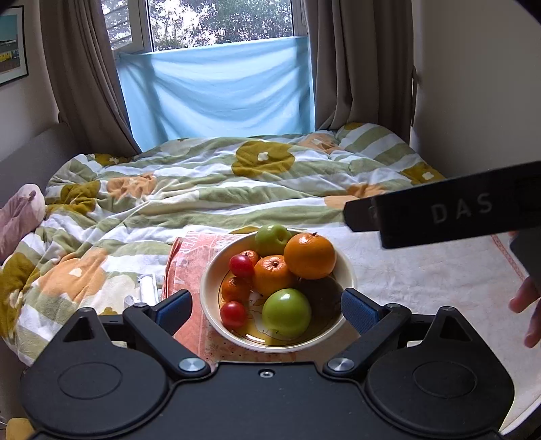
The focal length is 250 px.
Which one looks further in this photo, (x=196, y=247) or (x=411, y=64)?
(x=411, y=64)

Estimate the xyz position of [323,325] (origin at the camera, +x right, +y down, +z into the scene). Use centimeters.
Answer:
(6.5, 10.3, 27.1)

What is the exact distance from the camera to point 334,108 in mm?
1208

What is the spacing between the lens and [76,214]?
2.519ft

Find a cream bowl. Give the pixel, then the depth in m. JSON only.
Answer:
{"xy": [208, 288], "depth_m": 0.320}

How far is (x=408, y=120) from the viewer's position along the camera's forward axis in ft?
4.048

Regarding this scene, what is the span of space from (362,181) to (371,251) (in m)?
0.564

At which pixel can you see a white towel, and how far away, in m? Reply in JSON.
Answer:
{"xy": [423, 271], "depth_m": 0.340}

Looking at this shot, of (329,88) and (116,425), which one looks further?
(329,88)

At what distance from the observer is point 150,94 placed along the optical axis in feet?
4.125

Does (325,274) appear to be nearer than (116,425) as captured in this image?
No

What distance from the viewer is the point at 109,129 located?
118.5cm

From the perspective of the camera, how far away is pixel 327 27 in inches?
35.38

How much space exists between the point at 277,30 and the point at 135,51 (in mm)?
856

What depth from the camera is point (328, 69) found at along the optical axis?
106.1 cm

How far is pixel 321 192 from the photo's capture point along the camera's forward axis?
2.783 feet

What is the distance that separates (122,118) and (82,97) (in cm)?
30.9

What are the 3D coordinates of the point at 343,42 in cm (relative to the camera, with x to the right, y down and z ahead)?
(37.3, -94.2, 92.5)

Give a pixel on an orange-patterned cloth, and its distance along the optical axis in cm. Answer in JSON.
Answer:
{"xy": [189, 257], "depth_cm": 39.8}

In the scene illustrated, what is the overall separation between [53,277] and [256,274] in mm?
678
